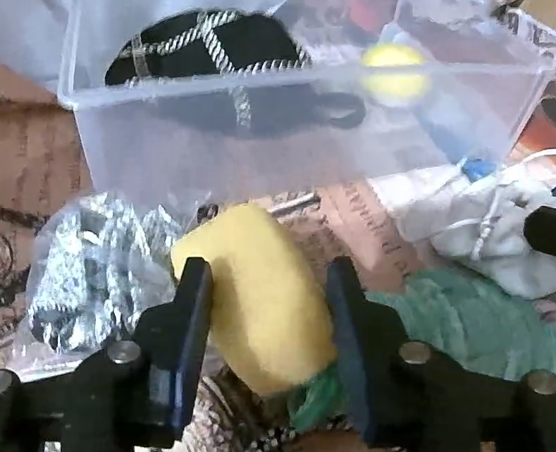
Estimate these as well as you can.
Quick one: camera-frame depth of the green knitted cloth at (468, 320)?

0.130 m.

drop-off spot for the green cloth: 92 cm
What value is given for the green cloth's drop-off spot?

92 cm

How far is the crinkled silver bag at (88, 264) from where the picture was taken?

0.140 m.

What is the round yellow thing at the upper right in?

A clear plastic bin

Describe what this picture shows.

Black gripper fingers are around a yellow block-like object on a patterned surface, with a clear plastic bin, a crinkled silver item, a green cloth and a white bundle nearby.

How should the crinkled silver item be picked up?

Pinch it gently, since it looks light and easily crushed.

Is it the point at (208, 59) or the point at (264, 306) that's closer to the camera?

The point at (264, 306).

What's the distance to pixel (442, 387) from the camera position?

0.073 m.

